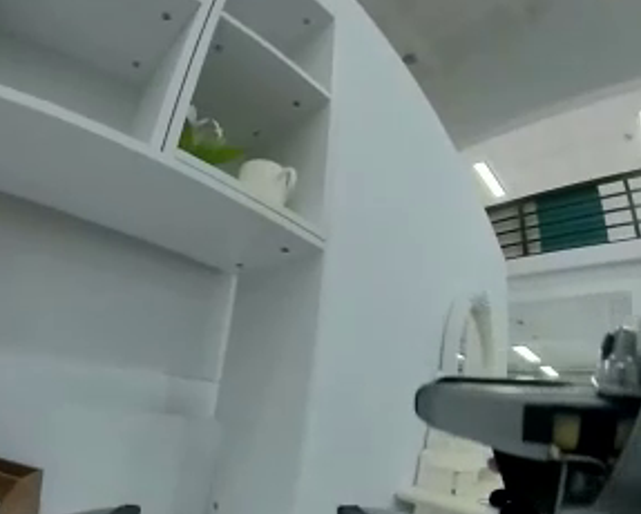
Q: Is the surface at (255, 242) farther from the camera than the surface at (427, 164), or is it the other way around?
A: the surface at (427, 164)
Q: Give a pixel on the cup, and its distance along the optical axis in metres.
A: (269, 184), 0.526 meters
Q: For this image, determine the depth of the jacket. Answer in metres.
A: jacket not found
Q: For this photo, is the surface at (492, 345) or the surface at (56, 184) closer to the camera?
A: the surface at (56, 184)
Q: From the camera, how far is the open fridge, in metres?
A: can't see any open fridge
